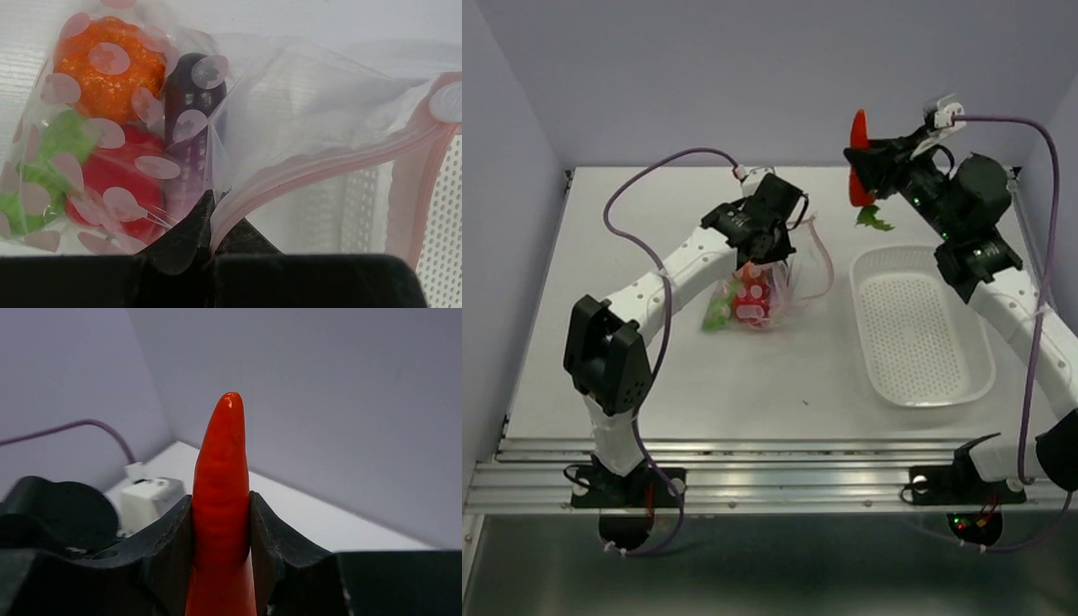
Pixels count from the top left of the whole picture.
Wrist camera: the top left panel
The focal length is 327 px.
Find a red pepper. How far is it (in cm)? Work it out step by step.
Pixel: (122, 166)
Endpoints: (85, 185), (162, 184)
Span in pixels = sqrt((162 - 85)^2 + (185 - 184)^2) = 77 px
Real span: about 5.8 cm
Distance from the camera = focal length * real span / span in pixels = 327 * 5.8 / 77 = 24.6 cm
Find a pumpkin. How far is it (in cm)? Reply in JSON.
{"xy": [105, 70], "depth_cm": 24.1}
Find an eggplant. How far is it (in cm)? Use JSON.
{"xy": [192, 112], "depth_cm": 25.7}
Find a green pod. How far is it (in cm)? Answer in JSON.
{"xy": [34, 183], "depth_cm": 25.6}
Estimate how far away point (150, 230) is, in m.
0.246
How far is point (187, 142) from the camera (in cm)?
25.4
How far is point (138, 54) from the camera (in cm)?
25.2
